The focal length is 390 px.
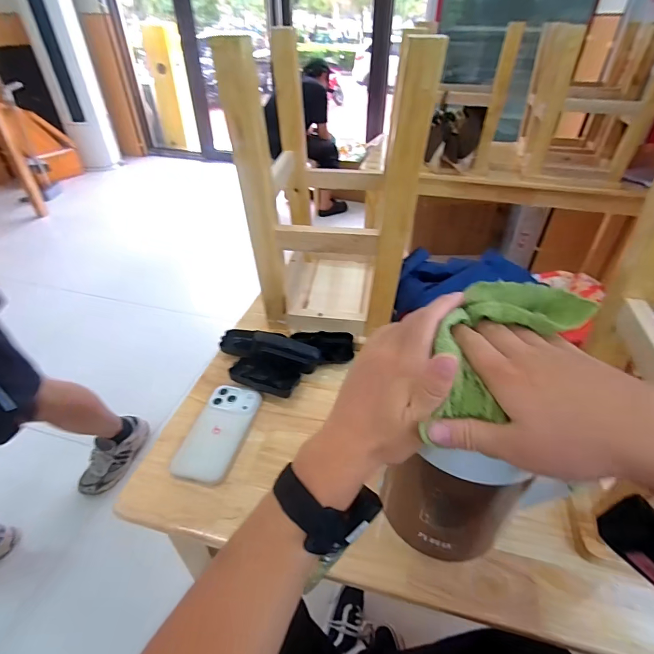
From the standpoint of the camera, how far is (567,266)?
2018 millimetres

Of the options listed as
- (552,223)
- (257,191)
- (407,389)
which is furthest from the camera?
(552,223)

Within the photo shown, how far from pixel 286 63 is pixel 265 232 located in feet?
1.08

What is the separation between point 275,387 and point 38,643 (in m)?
1.11

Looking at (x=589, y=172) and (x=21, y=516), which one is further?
(x=589, y=172)

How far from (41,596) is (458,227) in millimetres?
2404

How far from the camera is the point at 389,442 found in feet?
0.96

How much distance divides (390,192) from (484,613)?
48.8cm

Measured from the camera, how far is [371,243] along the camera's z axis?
59.3 cm

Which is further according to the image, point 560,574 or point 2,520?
point 2,520

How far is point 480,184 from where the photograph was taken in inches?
56.38

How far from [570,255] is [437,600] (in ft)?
6.79

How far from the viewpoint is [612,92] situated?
131.5 cm

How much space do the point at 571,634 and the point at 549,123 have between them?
1361 mm

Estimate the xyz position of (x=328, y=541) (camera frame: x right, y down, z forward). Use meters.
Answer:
(0.001, 0.169, 0.303)

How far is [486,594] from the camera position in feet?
1.30

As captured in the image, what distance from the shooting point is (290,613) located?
30.7 centimetres

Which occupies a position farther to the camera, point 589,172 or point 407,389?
point 589,172

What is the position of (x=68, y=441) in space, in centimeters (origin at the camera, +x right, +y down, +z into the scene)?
(-79.4, 35.2, 118.6)

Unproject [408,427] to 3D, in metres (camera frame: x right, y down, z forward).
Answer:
(0.061, 0.074, 0.285)

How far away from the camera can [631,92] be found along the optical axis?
4.195ft

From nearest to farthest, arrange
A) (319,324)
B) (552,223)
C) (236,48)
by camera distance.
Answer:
(236,48)
(319,324)
(552,223)

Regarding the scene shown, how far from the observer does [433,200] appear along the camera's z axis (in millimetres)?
2151
